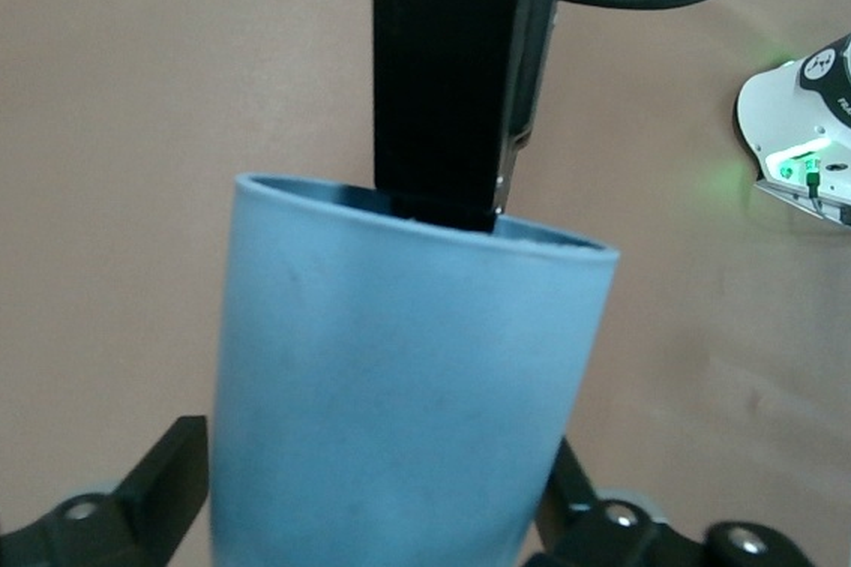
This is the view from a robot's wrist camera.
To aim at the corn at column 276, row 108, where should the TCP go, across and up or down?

I'd need a view that shows the corn, and this one doesn't.

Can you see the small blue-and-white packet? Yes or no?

no

